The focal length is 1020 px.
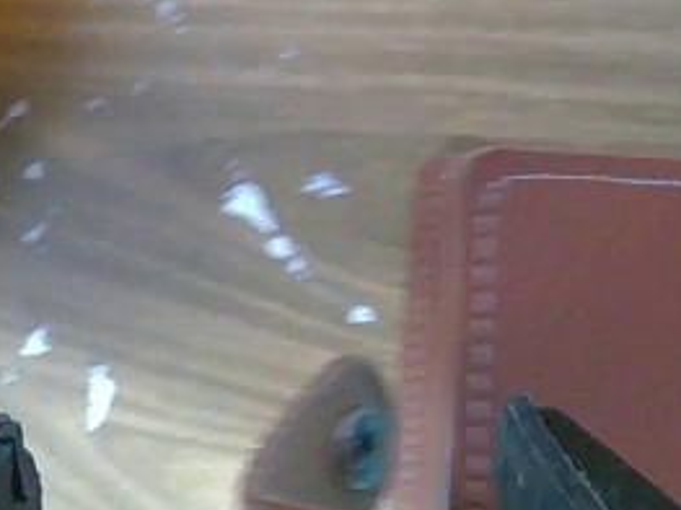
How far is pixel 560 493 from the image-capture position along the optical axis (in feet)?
0.271

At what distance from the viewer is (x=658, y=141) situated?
17.0 cm

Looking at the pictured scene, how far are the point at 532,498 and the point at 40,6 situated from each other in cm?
20.4

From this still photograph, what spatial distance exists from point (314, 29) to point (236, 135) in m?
0.029

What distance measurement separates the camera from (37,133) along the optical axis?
24.9cm

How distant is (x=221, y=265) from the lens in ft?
0.711

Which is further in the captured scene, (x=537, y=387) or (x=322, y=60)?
(x=322, y=60)

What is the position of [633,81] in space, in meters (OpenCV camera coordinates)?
(0.049, -0.029, 0.172)

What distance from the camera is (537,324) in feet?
0.394

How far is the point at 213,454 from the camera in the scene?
0.709ft

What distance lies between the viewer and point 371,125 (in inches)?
7.82

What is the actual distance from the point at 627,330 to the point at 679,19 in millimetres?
69

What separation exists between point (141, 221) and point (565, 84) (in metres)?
0.102

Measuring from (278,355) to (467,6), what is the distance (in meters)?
0.079

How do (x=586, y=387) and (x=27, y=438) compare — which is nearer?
(x=586, y=387)

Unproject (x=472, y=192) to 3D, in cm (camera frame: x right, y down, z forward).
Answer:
(1.5, -0.7, 11.7)

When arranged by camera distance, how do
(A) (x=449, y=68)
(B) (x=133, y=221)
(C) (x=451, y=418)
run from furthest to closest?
(B) (x=133, y=221) > (A) (x=449, y=68) > (C) (x=451, y=418)

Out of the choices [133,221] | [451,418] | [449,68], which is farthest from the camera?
[133,221]

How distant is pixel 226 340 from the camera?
0.708 feet

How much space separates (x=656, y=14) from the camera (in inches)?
6.70

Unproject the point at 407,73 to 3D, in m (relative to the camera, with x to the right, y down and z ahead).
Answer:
(0.013, -0.035, 0.195)

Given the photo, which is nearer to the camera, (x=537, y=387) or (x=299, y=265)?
(x=537, y=387)

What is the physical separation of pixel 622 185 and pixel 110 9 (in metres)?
0.155
